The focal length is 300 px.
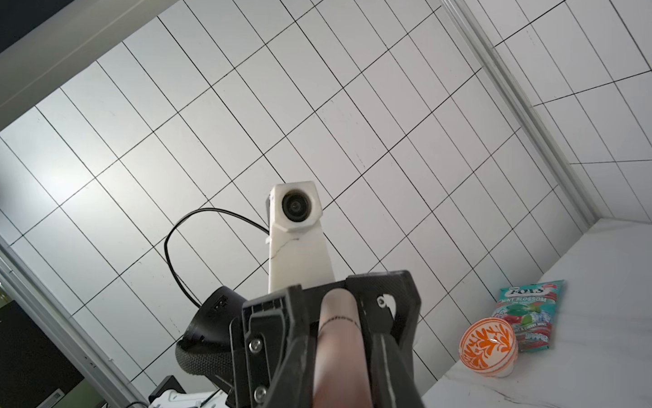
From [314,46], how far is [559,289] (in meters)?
0.721

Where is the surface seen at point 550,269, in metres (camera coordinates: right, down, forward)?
(0.526, 0.140, 0.693)

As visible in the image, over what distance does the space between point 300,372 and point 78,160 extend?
738 millimetres

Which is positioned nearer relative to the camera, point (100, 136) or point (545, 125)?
point (100, 136)

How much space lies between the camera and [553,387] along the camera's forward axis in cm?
50.8

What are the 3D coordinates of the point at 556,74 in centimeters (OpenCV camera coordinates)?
(46.6, -24.3, 57.1)

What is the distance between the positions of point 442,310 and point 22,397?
92.7 centimetres

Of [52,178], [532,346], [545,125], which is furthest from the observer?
[545,125]

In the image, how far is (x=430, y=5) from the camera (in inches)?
26.51

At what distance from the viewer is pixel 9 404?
692mm

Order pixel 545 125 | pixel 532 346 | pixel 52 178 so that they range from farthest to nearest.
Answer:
pixel 545 125 > pixel 52 178 > pixel 532 346

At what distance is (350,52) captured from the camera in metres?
0.666

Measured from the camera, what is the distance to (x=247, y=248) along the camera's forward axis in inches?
26.53

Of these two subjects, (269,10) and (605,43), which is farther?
(269,10)

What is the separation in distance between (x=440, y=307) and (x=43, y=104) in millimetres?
930

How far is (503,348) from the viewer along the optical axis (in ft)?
1.915

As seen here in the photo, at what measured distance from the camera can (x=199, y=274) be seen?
66.8cm

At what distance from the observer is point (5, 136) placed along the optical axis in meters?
0.610

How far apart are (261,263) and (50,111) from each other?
494 millimetres

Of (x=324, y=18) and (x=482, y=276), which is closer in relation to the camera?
(x=324, y=18)

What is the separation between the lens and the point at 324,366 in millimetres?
89

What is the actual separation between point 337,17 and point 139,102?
451mm

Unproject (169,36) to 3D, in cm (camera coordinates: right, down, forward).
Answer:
(-32.2, -32.3, 62.4)
